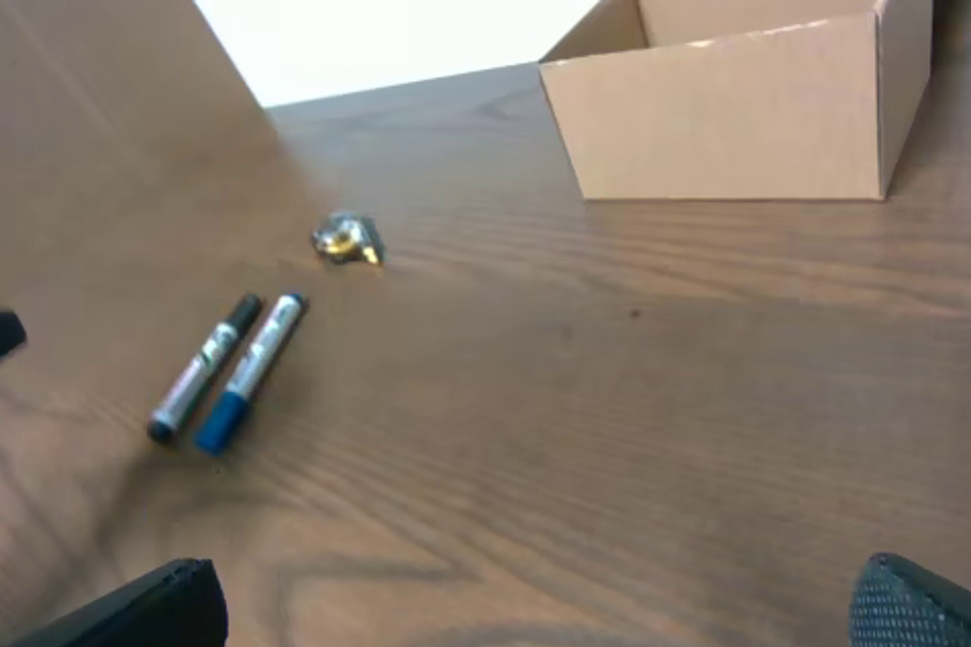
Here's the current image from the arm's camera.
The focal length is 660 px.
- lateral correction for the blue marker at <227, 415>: Left.
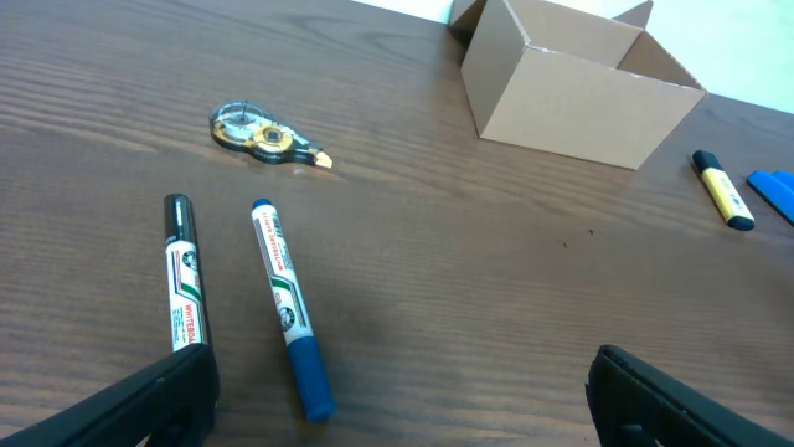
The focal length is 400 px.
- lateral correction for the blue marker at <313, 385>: Left.
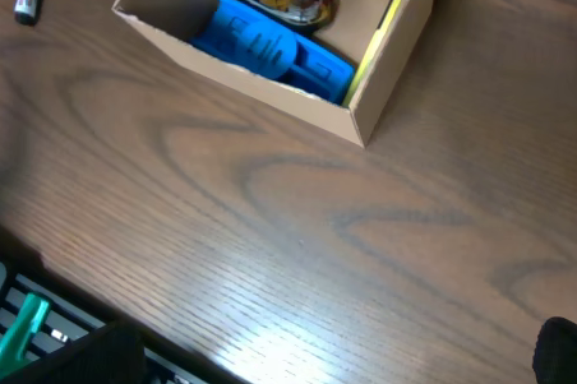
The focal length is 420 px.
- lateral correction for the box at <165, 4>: Left.
